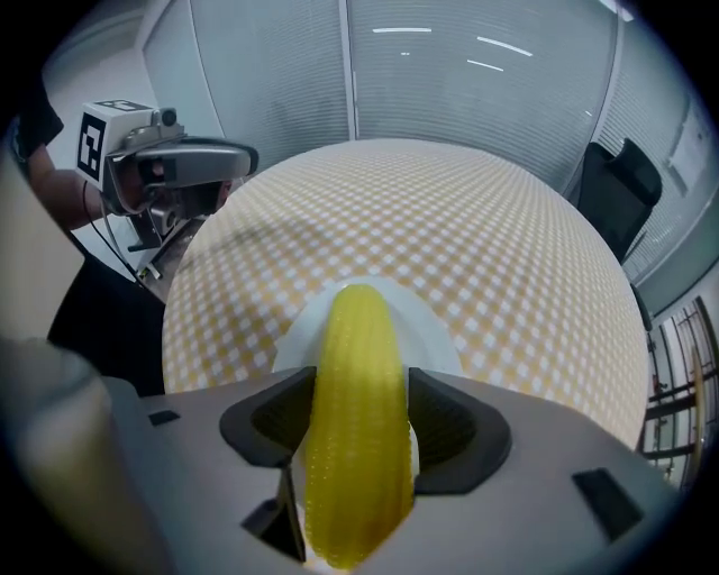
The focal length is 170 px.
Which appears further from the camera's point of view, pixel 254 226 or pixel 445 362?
pixel 254 226

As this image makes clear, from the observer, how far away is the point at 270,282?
16.2 cm

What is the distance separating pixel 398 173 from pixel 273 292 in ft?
1.042

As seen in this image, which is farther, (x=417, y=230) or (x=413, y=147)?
(x=413, y=147)

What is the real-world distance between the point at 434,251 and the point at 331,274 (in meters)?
0.110

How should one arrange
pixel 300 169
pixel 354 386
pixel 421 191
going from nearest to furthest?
pixel 354 386, pixel 421 191, pixel 300 169

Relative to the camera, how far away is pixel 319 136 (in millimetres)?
739

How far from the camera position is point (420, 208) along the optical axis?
0.722 feet

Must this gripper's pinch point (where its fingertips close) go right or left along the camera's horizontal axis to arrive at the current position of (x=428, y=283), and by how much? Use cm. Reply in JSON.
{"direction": "right", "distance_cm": 6.9}

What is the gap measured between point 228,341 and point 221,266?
0.112m

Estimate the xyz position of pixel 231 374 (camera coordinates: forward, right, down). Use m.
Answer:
(0.110, -0.105, 0.073)

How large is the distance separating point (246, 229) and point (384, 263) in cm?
21.8

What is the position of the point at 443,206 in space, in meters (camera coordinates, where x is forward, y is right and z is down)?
(0.223, 0.122, -0.118)

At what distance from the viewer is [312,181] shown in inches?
11.96

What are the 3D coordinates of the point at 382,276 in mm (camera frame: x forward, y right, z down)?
(155, 20, -8)

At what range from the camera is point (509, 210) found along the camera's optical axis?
219mm

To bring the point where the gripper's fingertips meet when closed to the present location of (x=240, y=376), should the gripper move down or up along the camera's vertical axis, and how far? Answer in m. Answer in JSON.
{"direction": "down", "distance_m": 0.019}

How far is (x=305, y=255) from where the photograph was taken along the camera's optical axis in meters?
0.179

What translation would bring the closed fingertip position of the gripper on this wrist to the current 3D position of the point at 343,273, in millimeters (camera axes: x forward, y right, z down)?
(54, -10, -65)

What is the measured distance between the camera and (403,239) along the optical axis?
184mm

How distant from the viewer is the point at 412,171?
0.308 m

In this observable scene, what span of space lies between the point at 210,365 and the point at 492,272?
0.286m

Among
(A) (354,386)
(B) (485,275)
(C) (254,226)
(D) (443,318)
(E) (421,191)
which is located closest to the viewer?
(A) (354,386)

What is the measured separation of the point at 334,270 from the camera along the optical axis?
0.164 metres

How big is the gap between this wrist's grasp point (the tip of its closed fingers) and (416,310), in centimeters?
6.0

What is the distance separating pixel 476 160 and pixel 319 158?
470mm

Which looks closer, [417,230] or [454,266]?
[454,266]
